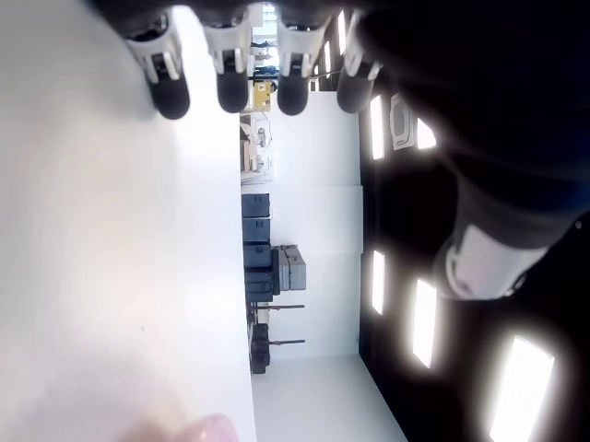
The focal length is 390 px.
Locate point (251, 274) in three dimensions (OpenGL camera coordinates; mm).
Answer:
(-370, -459, -3395)

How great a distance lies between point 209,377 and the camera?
0.689ft

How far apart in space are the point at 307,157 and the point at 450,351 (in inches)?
89.10

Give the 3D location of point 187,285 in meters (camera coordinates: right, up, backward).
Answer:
(-0.049, -0.029, -0.173)

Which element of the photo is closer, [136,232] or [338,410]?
[136,232]

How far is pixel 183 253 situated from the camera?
16.9 cm

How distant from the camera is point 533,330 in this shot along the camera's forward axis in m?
1.898

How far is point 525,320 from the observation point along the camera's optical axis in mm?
1985

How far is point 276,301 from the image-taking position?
3.888m

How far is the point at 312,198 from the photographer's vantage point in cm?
383.3

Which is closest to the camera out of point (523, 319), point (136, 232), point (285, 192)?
point (136, 232)

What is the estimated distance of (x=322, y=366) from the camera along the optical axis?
376.6cm

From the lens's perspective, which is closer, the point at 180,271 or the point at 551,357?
the point at 180,271

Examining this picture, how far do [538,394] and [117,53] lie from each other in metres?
2.189

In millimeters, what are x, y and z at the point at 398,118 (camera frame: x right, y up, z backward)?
(881, 874, -3050)

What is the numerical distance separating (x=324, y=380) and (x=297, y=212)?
5.564ft

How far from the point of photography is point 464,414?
2.311m

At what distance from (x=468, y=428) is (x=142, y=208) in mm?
2915

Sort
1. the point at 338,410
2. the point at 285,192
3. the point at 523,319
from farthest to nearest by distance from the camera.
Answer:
the point at 285,192
the point at 338,410
the point at 523,319

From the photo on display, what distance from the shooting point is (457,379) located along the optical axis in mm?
2457

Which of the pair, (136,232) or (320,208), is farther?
(320,208)

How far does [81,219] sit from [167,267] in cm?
7.2

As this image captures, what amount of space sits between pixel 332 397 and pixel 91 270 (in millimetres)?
3629
